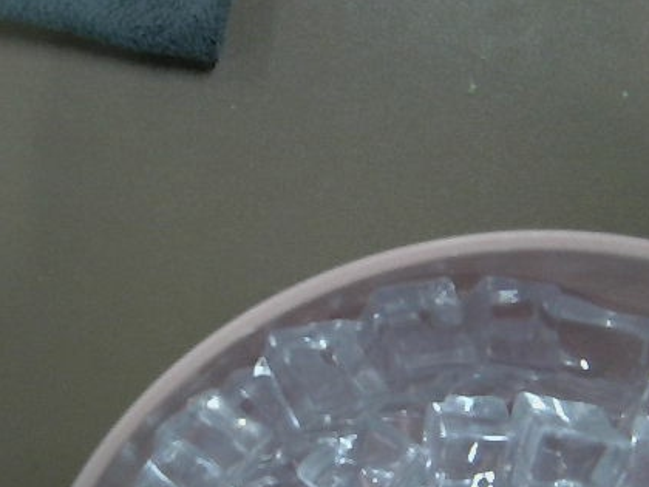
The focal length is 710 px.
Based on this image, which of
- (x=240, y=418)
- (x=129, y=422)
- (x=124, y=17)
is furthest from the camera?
(x=124, y=17)

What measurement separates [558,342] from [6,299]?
167 millimetres

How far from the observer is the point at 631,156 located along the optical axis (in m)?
0.23

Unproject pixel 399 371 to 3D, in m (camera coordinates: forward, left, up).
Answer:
(0.169, -0.018, -0.030)

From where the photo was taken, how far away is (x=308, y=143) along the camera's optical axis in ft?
0.74

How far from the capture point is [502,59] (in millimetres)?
228

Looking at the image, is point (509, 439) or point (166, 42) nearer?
point (509, 439)

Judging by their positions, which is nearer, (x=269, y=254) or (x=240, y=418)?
(x=240, y=418)

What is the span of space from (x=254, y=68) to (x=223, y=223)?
49mm

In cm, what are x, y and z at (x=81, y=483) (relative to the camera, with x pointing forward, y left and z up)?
(12.9, 4.6, -4.5)

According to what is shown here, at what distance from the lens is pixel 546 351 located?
0.553ft

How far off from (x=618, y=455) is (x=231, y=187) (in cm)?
13.2

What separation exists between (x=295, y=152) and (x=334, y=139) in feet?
0.04

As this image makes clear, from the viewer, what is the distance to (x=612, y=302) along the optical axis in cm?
16.1

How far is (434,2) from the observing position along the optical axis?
0.744 feet

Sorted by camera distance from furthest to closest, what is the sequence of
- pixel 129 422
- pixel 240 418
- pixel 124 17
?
pixel 124 17, pixel 240 418, pixel 129 422

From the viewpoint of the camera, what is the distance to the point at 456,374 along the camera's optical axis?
0.557 ft

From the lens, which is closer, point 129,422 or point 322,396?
point 129,422

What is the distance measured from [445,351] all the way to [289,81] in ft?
0.34

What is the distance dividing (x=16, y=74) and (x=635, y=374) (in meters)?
0.20

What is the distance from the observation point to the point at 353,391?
6.65 inches

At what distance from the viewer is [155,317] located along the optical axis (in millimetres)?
227

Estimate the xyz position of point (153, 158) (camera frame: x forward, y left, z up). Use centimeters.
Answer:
(22.5, 5.4, 2.7)
